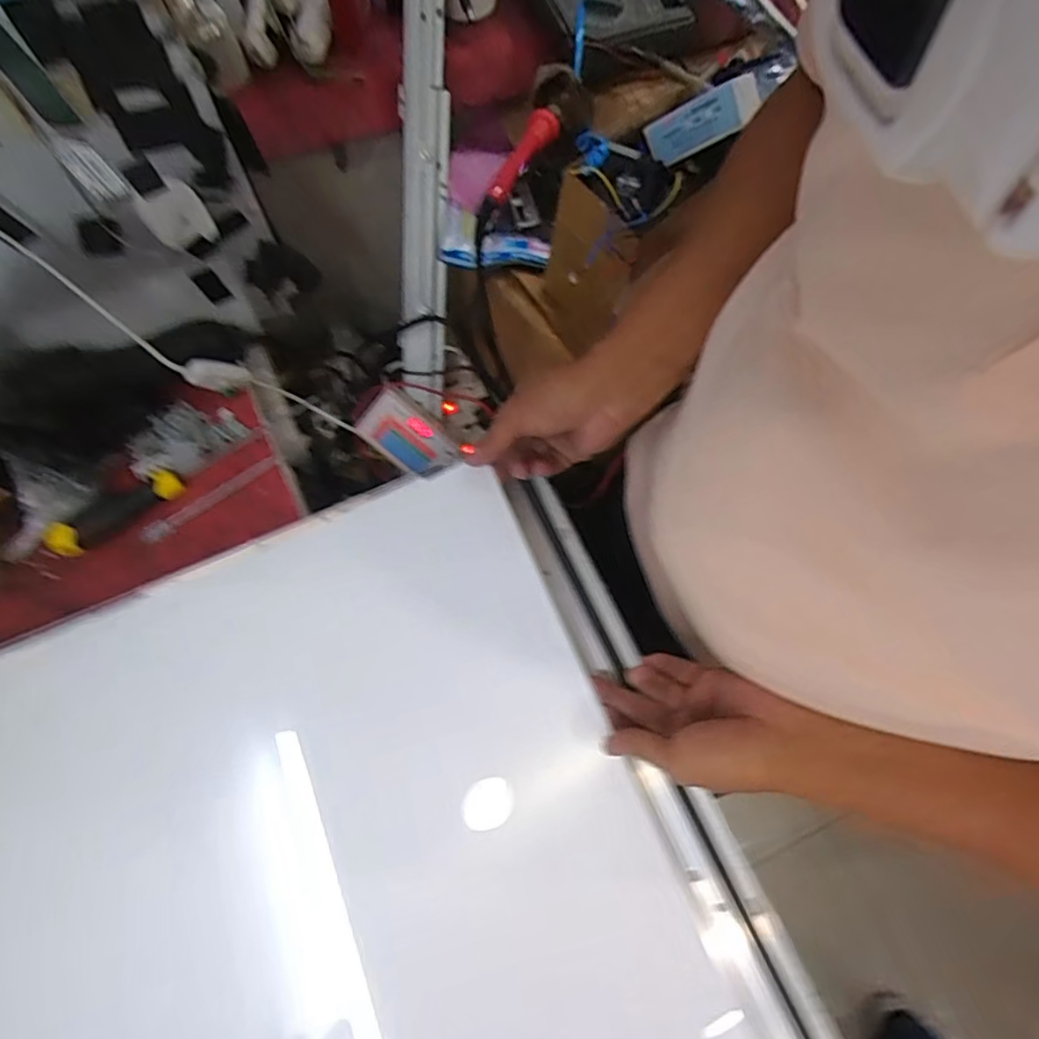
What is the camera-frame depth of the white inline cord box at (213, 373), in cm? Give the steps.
Edges: (182, 370), (252, 382)
Actual size parallel to the image plane ≈ 6.1 cm
Apparent size = √((252 - 182)² + (382 - 370)²) = 71 px
Focal length ≈ 600 px
Depth = focal length · actual size / apparent size = 600 · 6.1 / 71 = 51.5 cm
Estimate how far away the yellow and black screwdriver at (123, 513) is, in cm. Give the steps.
Edges: (47, 550), (176, 473)
Actual size parallel to the image plane ≈ 12.3 cm
Apparent size = √((176 - 47)² + (550 - 473)²) = 150 px
Depth = focal length · actual size / apparent size = 600 · 12.3 / 150 = 49.2 cm
